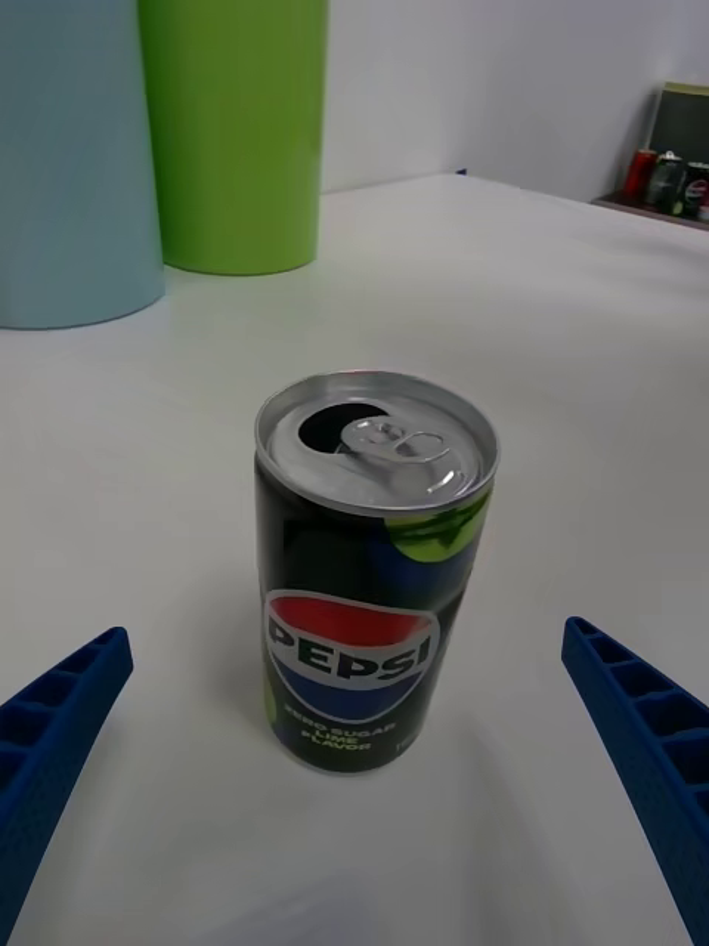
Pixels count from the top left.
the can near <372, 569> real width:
4.9cm
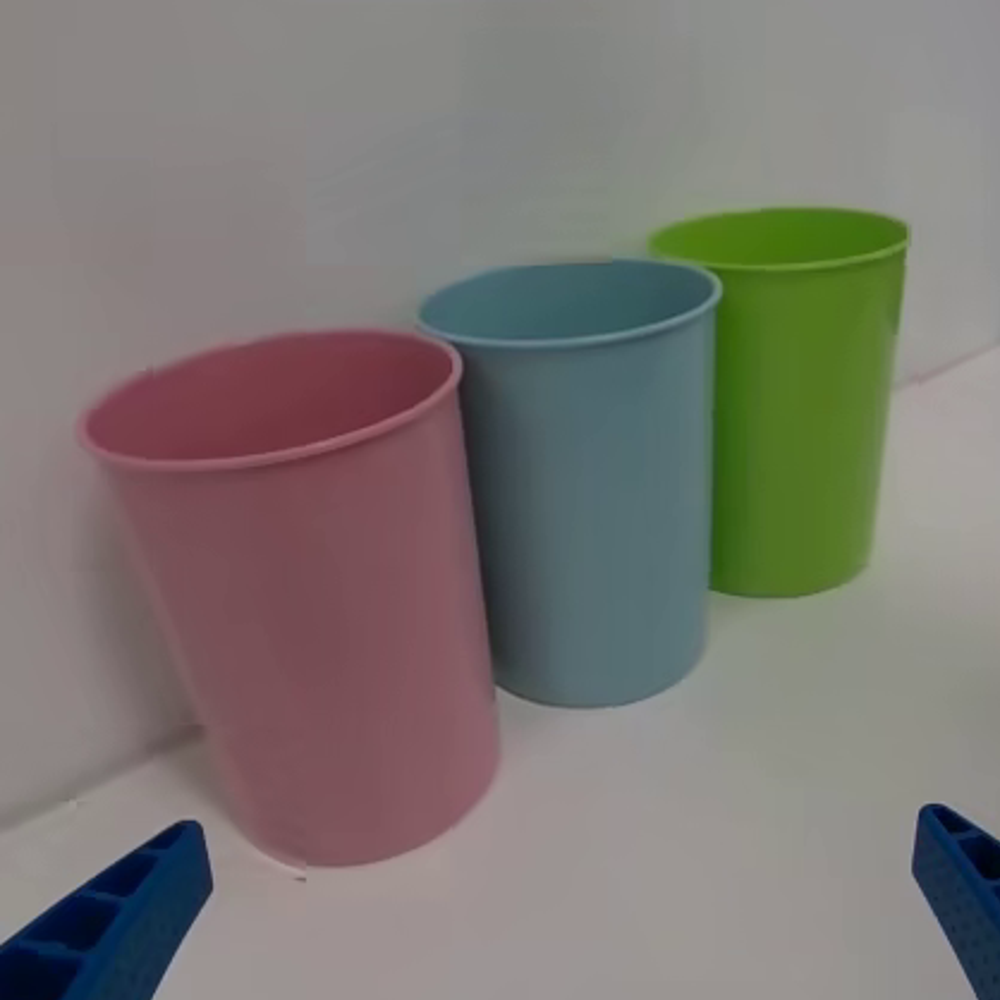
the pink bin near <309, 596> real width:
14.4cm
